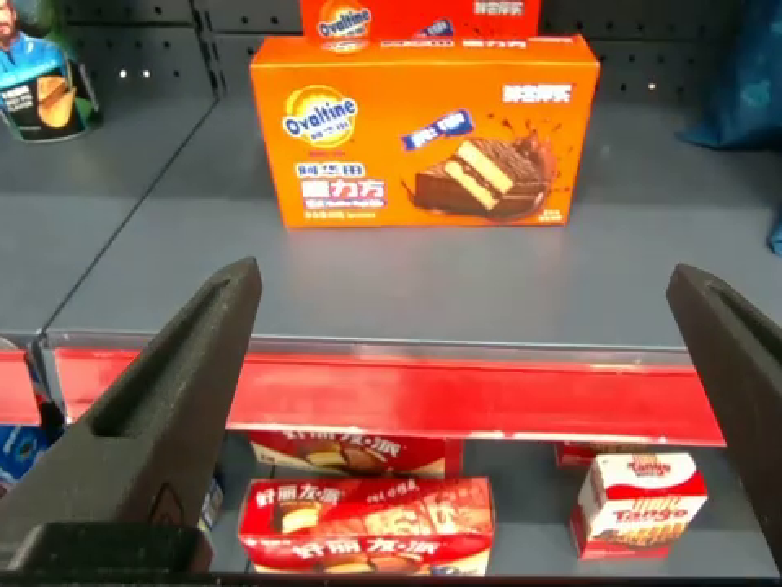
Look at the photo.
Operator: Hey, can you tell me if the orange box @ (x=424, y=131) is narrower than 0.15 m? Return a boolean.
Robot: True
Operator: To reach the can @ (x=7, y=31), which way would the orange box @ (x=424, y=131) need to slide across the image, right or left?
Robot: left
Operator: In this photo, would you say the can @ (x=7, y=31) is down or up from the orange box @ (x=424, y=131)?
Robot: up
